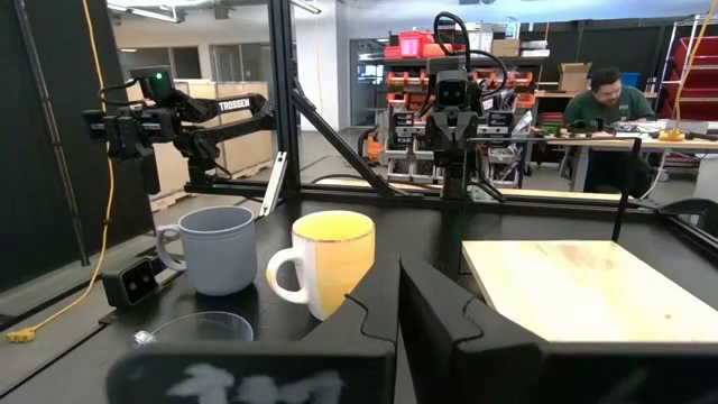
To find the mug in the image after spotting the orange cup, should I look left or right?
Left
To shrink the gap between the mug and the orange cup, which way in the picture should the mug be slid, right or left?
Right
